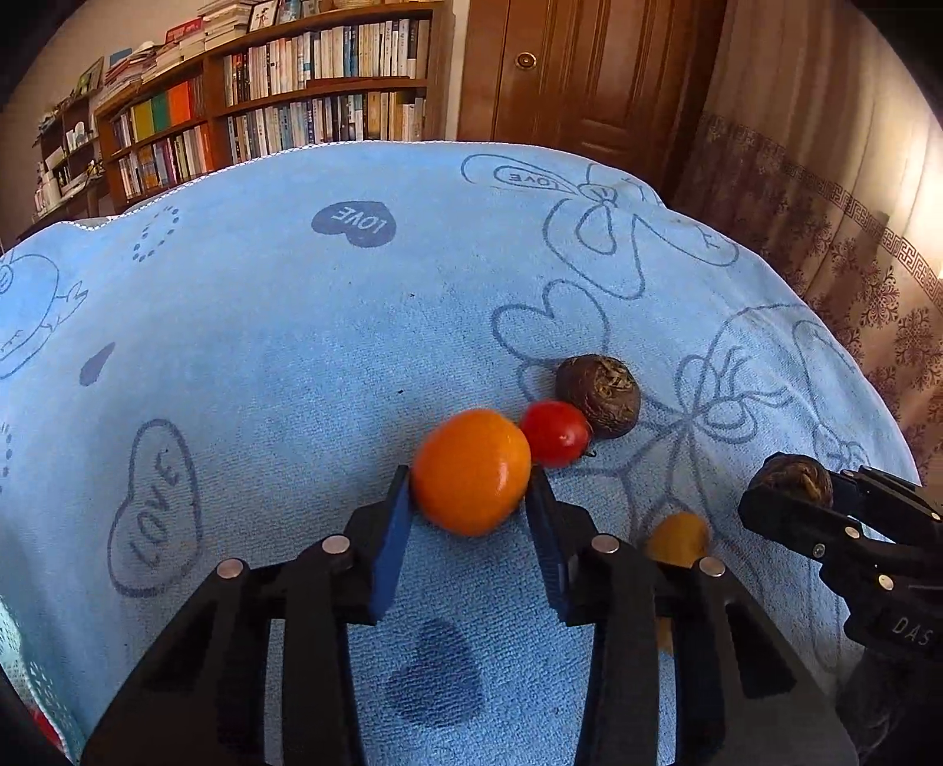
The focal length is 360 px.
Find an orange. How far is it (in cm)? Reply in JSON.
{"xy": [470, 472], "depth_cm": 10.5}
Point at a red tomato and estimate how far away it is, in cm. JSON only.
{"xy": [558, 432], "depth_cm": 12.9}
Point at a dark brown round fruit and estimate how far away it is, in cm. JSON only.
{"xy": [600, 386], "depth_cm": 14.4}
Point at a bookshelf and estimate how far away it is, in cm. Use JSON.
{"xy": [217, 126], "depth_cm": 82.5}
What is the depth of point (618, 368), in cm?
14.9
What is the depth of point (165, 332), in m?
0.158
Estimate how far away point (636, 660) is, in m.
0.044
